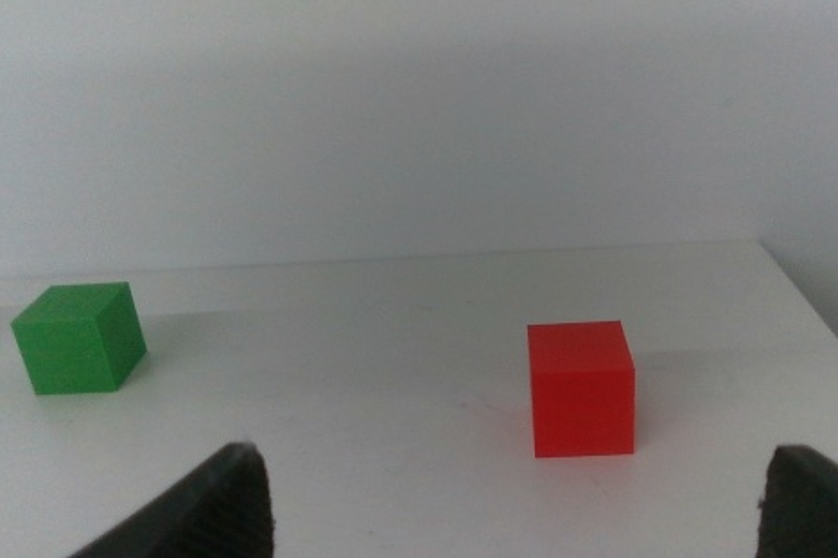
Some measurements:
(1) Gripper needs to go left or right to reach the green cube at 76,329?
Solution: Left
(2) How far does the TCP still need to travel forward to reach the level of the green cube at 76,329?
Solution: About 13.2 inches
